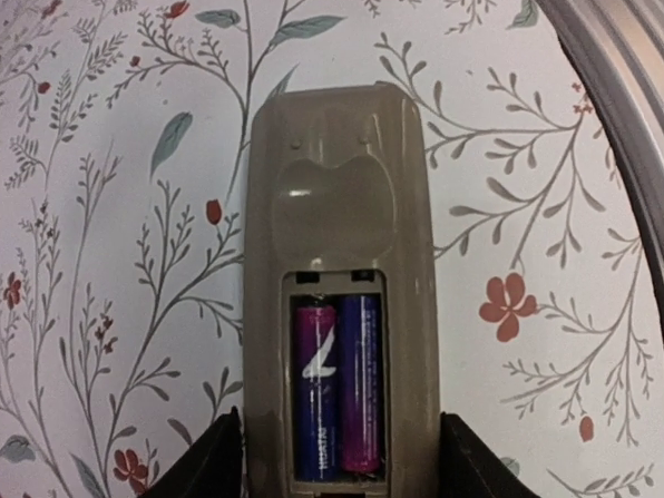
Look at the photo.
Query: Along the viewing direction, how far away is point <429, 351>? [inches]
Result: 3.2 in
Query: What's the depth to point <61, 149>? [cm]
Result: 13.1 cm
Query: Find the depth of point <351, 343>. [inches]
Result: 3.3 in
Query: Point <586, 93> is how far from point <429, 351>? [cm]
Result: 12.0 cm
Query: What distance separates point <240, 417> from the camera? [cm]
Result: 10.2 cm
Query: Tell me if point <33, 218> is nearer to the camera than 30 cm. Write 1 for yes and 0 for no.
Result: 1
